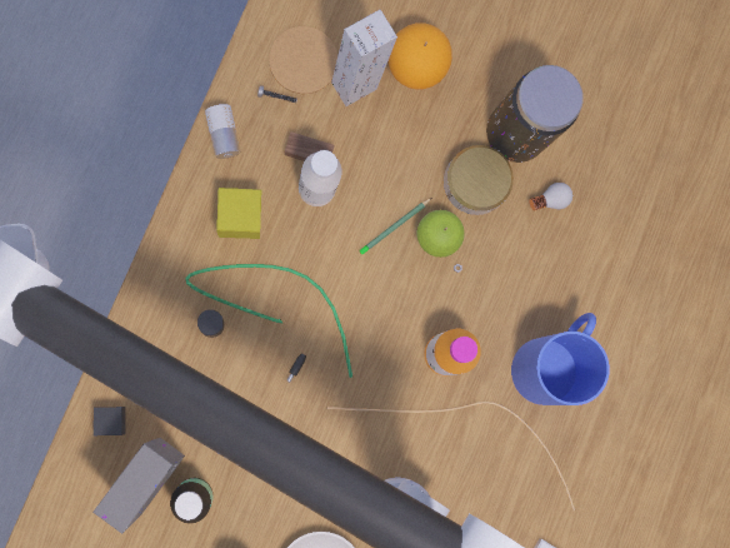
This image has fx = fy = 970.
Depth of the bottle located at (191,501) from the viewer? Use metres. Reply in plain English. As far as I can tell, the bottle located at (191,501) is 1.07 metres from the camera.
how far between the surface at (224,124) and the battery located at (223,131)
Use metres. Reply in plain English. The direct distance between the surface at (224,124) and the battery located at (223,131) works out to 0.01 metres.
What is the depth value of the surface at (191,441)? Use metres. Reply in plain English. The estimated depth of the surface at (191,441) from the camera is 1.19 metres.
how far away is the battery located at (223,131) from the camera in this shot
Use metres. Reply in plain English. The battery located at (223,131) has a depth from the camera of 1.21 metres.
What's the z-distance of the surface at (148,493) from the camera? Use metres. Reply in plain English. The camera is separated from the surface at (148,493) by 1.00 metres.
